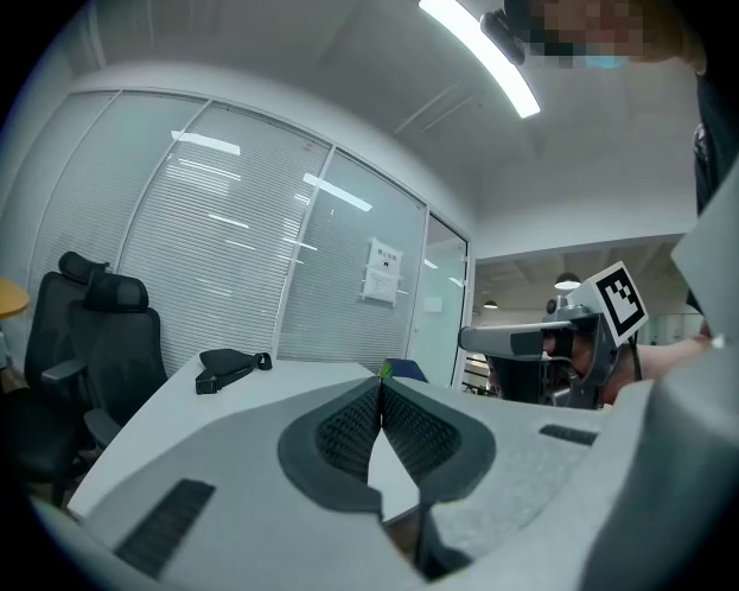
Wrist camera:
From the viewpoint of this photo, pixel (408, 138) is 62.2 inches away.
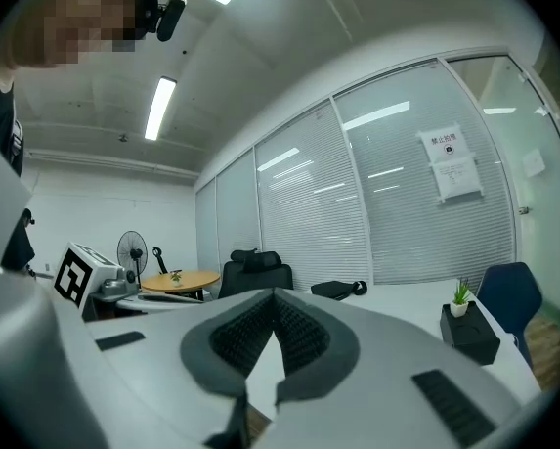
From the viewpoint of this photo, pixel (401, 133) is 29.4 inches away.
